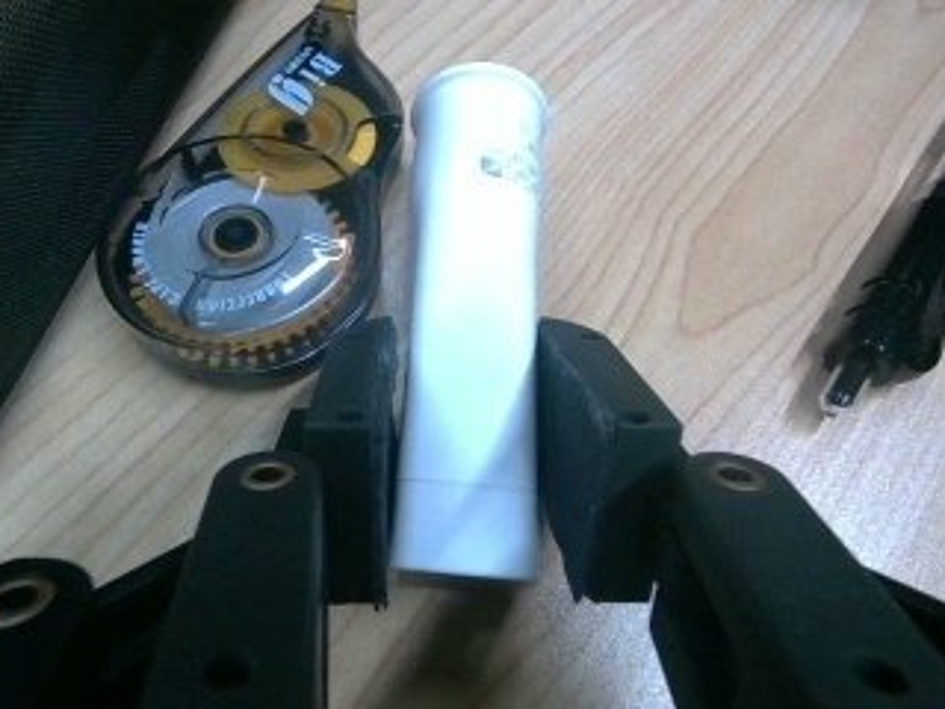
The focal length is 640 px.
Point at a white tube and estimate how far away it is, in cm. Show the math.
Location: (468, 311)
Endpoints: (464, 576), (478, 62)
Apparent span = √((478 - 464)² + (576 - 62)²) = 514 px
Physical span ≈ 7.6 cm
Distance = focal length × physical span / apparent span = 640 × 7.6 / 514 = 9.5 cm
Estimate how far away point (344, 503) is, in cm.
7.4
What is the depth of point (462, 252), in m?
0.091
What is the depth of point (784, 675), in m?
0.048
